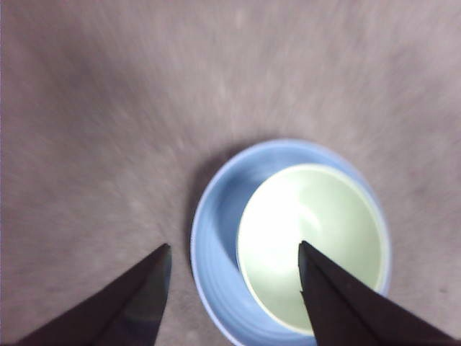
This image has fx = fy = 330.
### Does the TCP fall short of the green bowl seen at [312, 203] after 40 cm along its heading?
nope

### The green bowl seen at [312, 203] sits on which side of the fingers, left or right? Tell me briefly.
Right, as far as I can tell.

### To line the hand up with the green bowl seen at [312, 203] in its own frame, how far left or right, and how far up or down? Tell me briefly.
Shift 7.7 cm to the right and 7.3 cm down.

